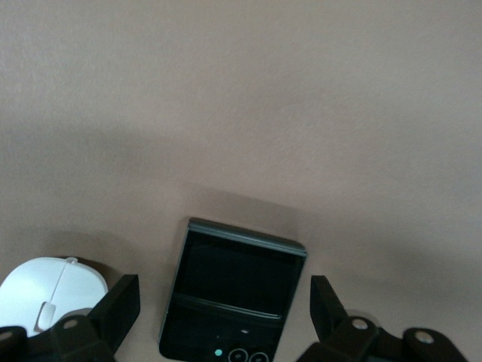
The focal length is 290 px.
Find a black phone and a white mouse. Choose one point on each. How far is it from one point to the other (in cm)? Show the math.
Black phone: at (233, 297), depth ≈ 16.6 cm
White mouse: at (47, 296), depth ≈ 14.9 cm
Gap across the image ≈ 9.6 cm
Depth gap = 16.6 − 14.9 = 1.7 cm
Total distance = √(gap across the image² + depth gap²) = √(9.6² + 1.7²) = 9.7 cm
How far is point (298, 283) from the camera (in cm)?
18.4
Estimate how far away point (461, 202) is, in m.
0.19
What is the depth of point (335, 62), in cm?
17.0
